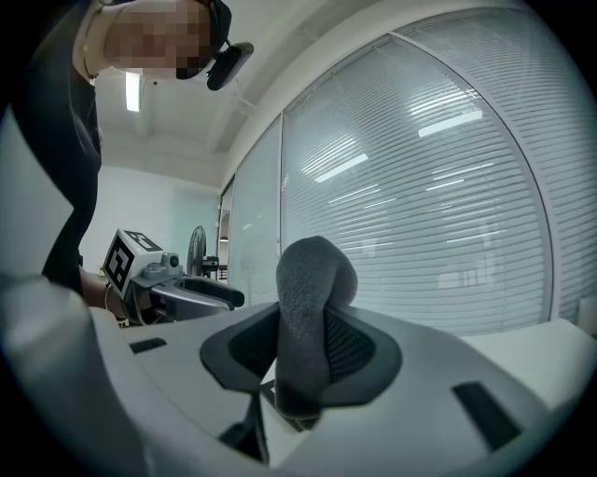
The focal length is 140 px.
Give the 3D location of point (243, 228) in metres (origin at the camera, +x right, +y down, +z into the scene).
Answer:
(-0.547, -0.061, 1.210)

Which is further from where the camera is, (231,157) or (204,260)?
(231,157)

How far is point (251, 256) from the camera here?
1041 mm

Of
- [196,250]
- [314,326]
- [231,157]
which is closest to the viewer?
[314,326]

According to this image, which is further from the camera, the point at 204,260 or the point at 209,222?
the point at 209,222

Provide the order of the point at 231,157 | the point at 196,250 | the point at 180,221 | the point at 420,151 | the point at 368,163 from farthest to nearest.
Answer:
1. the point at 231,157
2. the point at 180,221
3. the point at 196,250
4. the point at 368,163
5. the point at 420,151

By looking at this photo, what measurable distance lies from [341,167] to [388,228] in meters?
0.32

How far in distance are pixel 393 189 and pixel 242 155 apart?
1804 millimetres

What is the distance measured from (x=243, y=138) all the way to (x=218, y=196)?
1.14m

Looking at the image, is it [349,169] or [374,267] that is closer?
[374,267]

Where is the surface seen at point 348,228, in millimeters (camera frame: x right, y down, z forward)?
(166, -25, 513)

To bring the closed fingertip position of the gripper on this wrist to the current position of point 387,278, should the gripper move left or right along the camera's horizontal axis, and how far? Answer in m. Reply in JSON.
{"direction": "right", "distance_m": 0.270}

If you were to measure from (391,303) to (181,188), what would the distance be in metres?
2.87

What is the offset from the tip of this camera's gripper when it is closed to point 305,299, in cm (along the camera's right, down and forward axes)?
(0.8, -1.0, -1.7)

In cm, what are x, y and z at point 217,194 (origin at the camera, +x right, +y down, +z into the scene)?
(-158.5, -75.7, 227.9)

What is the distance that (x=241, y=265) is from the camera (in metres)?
1.18

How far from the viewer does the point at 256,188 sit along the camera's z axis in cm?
110.2

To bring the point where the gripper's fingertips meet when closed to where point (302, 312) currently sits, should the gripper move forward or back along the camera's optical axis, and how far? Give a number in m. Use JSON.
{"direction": "back", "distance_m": 0.020}

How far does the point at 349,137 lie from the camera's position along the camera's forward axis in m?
0.53

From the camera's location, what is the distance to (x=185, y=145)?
1.83 m

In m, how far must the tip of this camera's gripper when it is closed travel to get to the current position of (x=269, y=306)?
0.02

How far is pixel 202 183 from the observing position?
2.06 metres

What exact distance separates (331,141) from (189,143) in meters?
2.89

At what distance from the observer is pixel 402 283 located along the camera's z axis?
35.7 centimetres

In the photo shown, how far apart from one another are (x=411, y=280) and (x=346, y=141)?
59.9cm

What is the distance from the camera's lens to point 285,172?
82.6 centimetres

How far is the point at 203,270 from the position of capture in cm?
115.9
